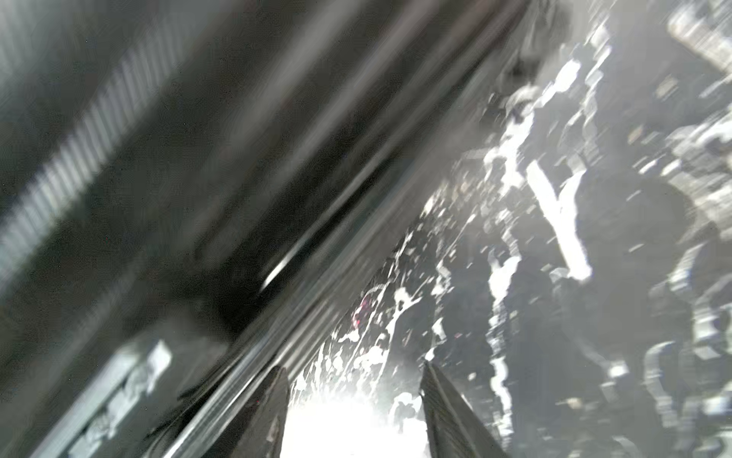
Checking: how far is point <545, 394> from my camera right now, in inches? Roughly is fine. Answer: Around 6 inches
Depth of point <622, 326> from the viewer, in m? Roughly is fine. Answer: Around 0.15 metres
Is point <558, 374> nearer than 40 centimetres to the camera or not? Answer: Yes
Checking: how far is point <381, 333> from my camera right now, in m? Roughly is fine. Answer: Around 0.18 metres
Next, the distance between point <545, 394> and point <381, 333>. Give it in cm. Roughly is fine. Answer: Around 10 centimetres
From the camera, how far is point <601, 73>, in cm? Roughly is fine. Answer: Around 20 centimetres
